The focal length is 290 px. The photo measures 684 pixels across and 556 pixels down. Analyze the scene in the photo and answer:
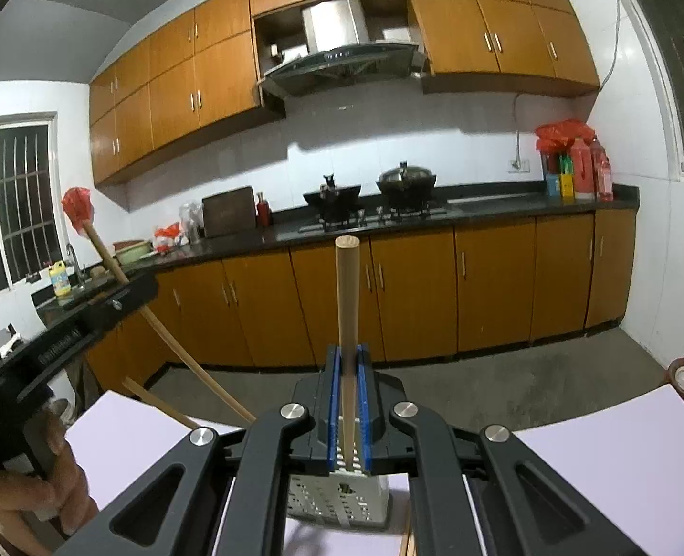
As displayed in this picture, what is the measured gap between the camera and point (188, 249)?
1.776 metres

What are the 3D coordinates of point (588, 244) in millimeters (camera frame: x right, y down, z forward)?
(1258, -174, 1112)

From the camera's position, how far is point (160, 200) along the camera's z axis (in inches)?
80.63

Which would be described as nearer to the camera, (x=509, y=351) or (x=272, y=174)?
(x=509, y=351)

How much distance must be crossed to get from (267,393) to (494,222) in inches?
56.17

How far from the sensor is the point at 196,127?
144.1 cm

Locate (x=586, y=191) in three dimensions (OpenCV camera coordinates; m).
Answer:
(1.376, -0.490, 1.185)

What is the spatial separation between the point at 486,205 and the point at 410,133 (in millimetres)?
657

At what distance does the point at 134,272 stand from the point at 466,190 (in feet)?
7.214

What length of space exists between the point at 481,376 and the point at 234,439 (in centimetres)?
147.0

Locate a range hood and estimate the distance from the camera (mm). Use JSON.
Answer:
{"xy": [340, 49], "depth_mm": 1120}

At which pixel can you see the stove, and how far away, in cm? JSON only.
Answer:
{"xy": [371, 219], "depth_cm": 140.1}

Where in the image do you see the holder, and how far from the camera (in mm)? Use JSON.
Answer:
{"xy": [335, 499], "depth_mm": 227}

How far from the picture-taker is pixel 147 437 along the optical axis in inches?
16.00

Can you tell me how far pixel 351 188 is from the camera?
4.773ft

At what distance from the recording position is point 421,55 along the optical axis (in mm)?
1172

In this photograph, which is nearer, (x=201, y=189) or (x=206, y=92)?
(x=206, y=92)

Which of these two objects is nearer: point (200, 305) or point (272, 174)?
point (200, 305)

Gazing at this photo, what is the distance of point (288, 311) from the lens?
58.72 inches

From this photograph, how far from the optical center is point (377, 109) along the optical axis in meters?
1.614
